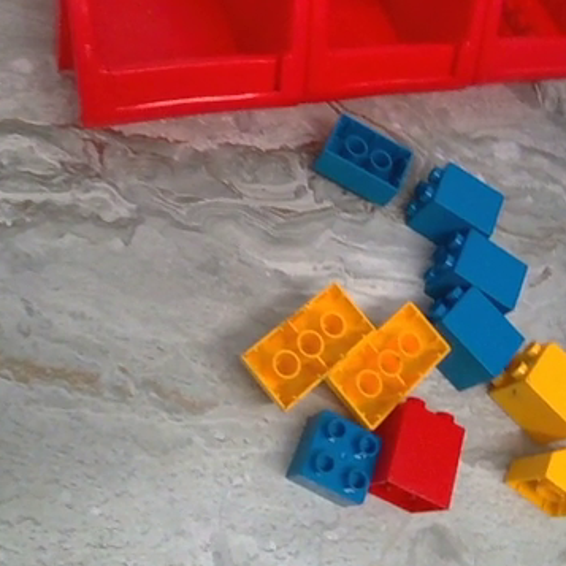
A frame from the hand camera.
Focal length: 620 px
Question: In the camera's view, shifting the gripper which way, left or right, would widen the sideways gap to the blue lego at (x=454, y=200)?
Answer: left

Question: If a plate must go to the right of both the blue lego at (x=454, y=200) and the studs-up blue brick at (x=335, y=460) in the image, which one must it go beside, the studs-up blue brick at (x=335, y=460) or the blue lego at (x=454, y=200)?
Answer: the blue lego

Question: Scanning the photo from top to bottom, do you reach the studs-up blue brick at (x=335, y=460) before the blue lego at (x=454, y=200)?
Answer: no

